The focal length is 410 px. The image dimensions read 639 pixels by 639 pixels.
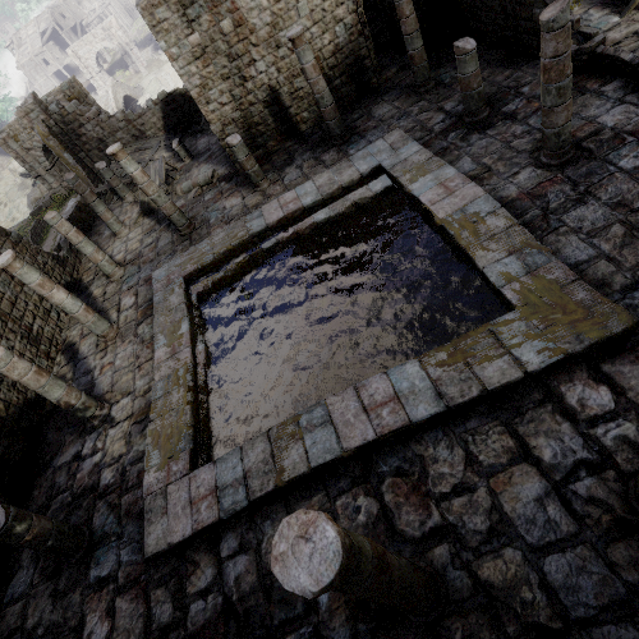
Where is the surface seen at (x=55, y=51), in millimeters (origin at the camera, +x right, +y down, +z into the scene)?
(-39082, -39573, 57936)

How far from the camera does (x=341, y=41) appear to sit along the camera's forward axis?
51.1 ft

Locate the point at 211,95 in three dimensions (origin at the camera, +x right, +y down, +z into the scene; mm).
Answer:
(-4139, -8549, 15198)

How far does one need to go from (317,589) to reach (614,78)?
45.4 ft

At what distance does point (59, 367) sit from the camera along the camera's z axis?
46.3 feet

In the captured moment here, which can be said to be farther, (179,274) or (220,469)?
(179,274)

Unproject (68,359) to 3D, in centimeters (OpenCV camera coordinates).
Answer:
(-890, 142, 1418)

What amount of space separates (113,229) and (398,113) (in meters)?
13.4

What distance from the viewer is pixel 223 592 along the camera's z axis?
24.2ft

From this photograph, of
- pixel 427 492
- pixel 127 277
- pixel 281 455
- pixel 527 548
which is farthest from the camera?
pixel 127 277

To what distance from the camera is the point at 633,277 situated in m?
7.62

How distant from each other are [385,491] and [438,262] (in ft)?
18.1

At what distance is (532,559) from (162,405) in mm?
8389

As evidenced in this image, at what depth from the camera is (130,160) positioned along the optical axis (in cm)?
1355

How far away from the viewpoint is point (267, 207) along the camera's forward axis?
1391 centimetres

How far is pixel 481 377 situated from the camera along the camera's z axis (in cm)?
725

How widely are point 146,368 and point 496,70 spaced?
14.8 metres

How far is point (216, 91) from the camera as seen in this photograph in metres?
15.2

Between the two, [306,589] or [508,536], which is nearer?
[306,589]

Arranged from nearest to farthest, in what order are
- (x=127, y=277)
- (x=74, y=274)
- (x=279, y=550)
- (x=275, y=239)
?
1. (x=279, y=550)
2. (x=275, y=239)
3. (x=127, y=277)
4. (x=74, y=274)

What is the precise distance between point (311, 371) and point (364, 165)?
714 cm

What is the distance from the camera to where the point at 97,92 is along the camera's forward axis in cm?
5484

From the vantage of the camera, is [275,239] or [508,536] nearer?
[508,536]
